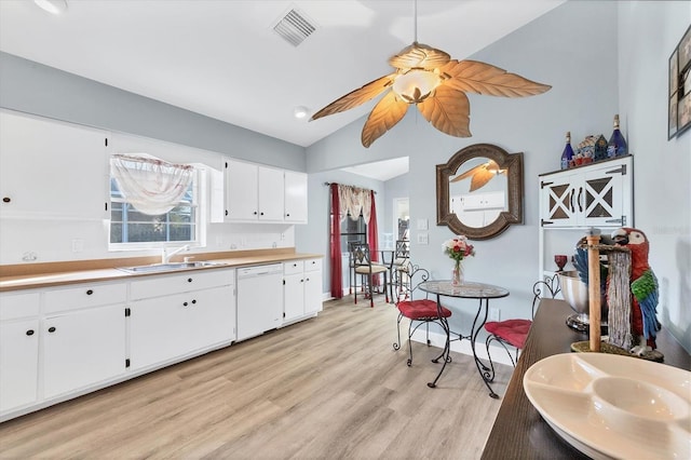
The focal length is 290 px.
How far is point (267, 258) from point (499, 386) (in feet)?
9.24

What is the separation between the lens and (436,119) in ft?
5.38

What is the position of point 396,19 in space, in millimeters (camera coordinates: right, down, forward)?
(428, -1752, 2381)

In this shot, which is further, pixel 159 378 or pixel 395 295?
pixel 395 295

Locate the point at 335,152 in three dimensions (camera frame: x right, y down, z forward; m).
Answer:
(-0.15, -1.17, 4.31)

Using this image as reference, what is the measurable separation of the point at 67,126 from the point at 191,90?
1.09 meters

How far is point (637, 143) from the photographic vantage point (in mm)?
1672

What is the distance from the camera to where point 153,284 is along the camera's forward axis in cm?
255

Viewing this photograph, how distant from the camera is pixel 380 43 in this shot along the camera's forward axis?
2645 millimetres

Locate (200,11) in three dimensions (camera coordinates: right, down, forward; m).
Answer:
(-1.07, -1.61, 2.10)

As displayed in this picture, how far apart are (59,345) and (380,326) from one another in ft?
10.3

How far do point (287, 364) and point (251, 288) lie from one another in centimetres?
100

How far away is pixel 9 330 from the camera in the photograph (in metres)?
1.90

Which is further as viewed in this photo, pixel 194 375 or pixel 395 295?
pixel 395 295

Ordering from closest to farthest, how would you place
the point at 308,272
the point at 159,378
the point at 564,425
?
the point at 564,425 → the point at 159,378 → the point at 308,272

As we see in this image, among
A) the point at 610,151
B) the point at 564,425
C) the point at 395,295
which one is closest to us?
the point at 564,425

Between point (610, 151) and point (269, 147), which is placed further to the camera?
point (269, 147)

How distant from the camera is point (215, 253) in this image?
143 inches

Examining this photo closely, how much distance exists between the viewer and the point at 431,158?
10.7 feet

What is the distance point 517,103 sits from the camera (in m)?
2.72

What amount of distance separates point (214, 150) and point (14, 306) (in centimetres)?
228

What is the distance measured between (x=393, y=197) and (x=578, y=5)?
4867mm

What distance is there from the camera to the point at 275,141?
4.26 m
